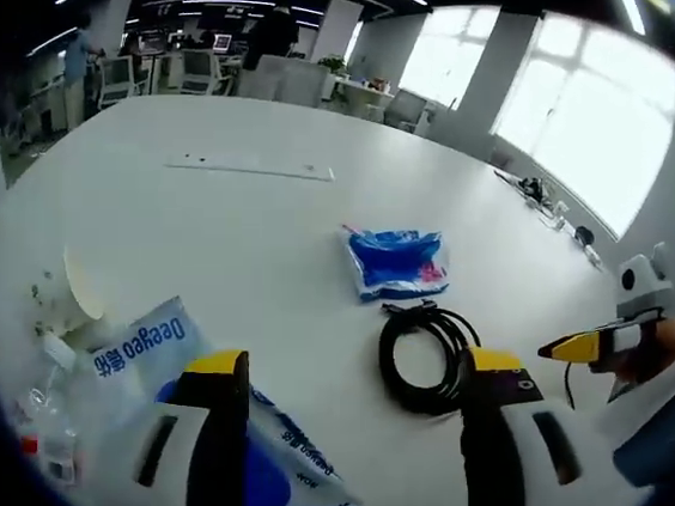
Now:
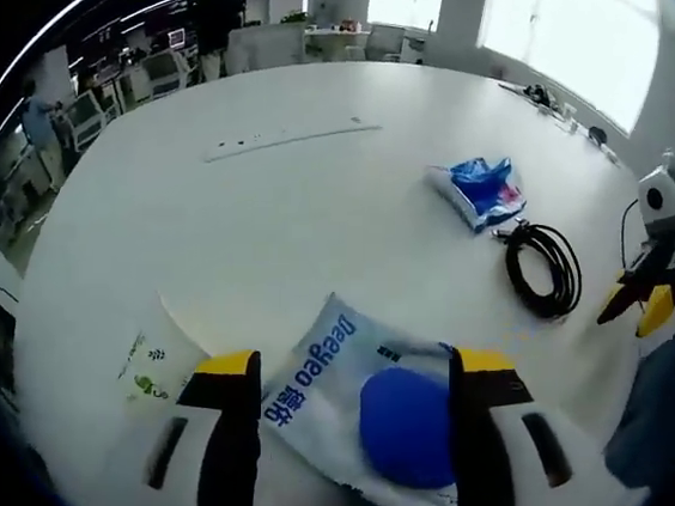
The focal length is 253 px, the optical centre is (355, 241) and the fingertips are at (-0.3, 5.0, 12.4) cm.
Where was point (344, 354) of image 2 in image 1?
[166, 350]
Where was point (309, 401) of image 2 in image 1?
[126, 371]
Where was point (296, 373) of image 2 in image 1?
[124, 342]
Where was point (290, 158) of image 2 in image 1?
[231, 185]
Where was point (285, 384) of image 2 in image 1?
[115, 346]
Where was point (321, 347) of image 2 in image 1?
[147, 332]
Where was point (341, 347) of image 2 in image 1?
[164, 342]
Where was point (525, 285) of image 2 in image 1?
[394, 370]
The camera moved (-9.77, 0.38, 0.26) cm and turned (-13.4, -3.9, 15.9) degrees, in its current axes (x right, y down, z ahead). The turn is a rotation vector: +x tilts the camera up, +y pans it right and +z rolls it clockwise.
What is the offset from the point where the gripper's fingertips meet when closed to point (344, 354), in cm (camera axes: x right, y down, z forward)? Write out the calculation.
Match in image 1: (166, 350)
Lens distortion: too large to triangulate
Depth by eye: about 15.4 cm
Right of the camera: about -0.8 cm
Down from the camera: about 7.4 cm
From the fingertips = (right, down, depth) - fingertips = (-0.8, 7.4, 15.4) - (-0.3, 5.0, 12.4) = (-0.5, 2.4, 3.0) cm
Between the fingers? no
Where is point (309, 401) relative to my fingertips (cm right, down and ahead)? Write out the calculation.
Match in image 1: (126, 371)
Lens distortion: too large to triangulate
Depth by eye: about 13.4 cm
Right of the camera: about -2.9 cm
Down from the camera: about 10.1 cm
From the fingertips = (right, down, depth) - fingertips = (-2.9, 10.1, 13.4) - (-0.3, 5.0, 12.4) = (-2.6, 5.1, 1.0) cm
Between the fingers? no
